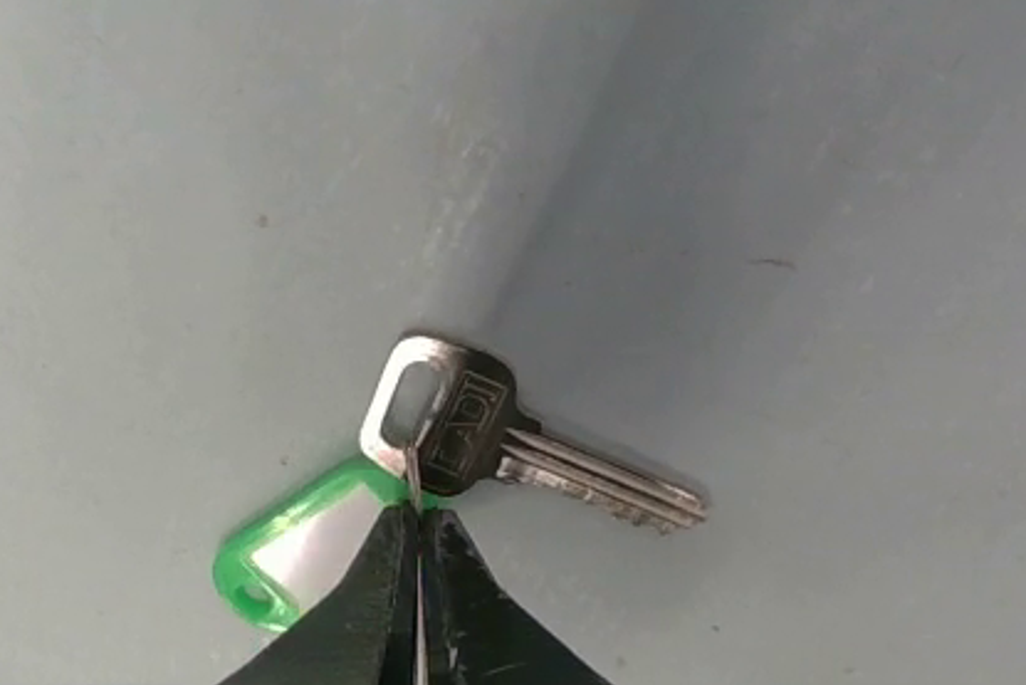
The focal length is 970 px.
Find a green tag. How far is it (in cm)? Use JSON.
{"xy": [295, 552], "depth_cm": 17.0}
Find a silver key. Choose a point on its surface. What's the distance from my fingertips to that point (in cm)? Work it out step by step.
Where the fingertips would meet: pixel (420, 526), depth ≈ 14.9 cm
Silver key: pixel (475, 433), depth ≈ 14.8 cm
Ahead = object depth - fingertip depth = 14.8 - 14.9 = -0.1 cm
Right of the fingertips ≈ 0.8 cm
Down from the fingertips ≈ -1.4 cm
Distance = √(ahead² + right² + down²) = √((-0.1)² + 0.8² + (-1.4)²) = 1.6 cm
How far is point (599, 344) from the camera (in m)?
0.14
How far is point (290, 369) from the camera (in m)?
0.15
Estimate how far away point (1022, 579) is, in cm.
14.1
